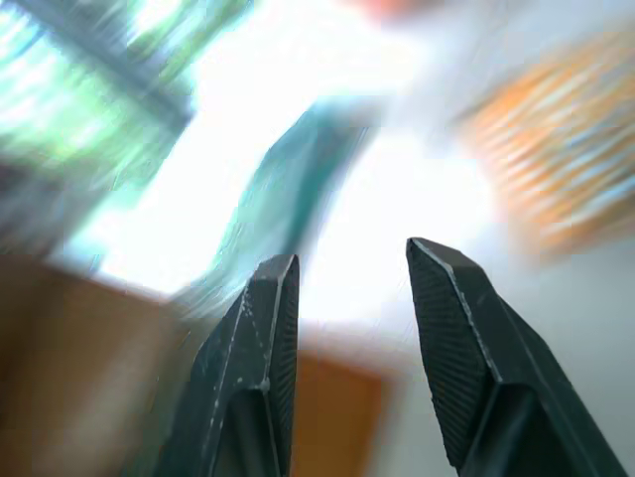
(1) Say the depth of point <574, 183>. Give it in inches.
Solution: 10.7 inches
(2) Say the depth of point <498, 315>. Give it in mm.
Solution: 66 millimeters
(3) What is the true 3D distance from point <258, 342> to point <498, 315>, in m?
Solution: 0.041 meters
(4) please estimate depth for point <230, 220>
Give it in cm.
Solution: 45.5 centimeters
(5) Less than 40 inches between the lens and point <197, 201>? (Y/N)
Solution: Y
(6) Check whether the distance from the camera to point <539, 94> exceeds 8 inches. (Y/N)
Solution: Y
